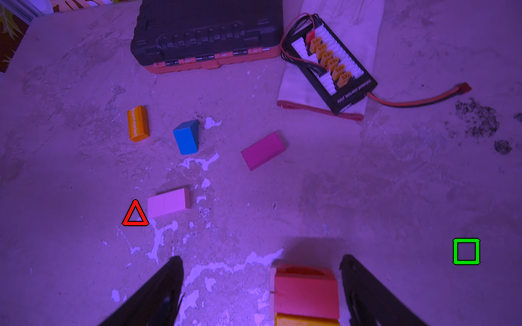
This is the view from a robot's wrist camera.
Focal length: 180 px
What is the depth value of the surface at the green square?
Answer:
~21.1 cm
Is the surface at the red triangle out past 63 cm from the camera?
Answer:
no
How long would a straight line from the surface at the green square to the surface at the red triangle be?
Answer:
~44.3 cm
